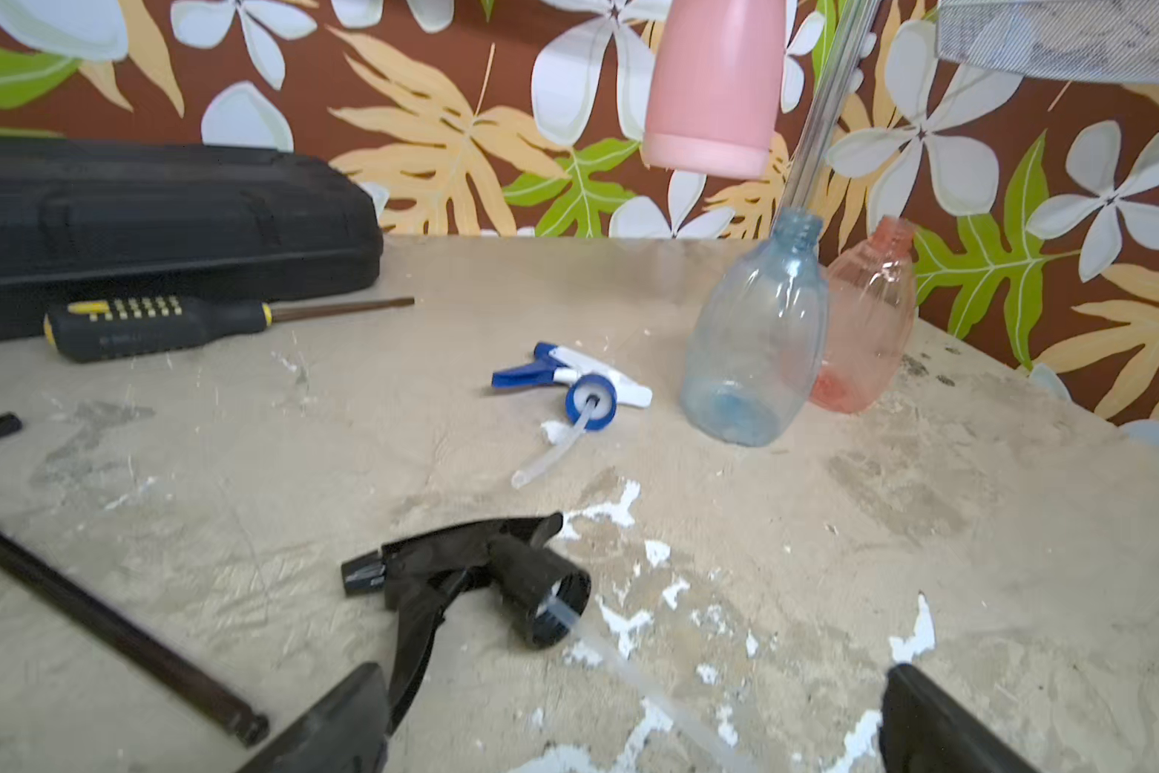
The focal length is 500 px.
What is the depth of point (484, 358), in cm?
35.4
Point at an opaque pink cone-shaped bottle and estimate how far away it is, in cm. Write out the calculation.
Location: (715, 90)
Edge pixels: (656, 60), (780, 78)
Size in pixels = sqrt((780 - 656)^2 + (78 - 60)^2) = 125 px
Physical size: about 7.3 cm
Distance from the camera = focal length * physical size / size in pixels = 500 * 7.3 / 125 = 29.2 cm
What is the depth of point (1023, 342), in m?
0.61
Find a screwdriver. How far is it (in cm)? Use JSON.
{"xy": [102, 328], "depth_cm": 26.0}
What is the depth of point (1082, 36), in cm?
49.0
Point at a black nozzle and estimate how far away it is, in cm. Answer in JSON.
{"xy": [532, 572], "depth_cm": 19.1}
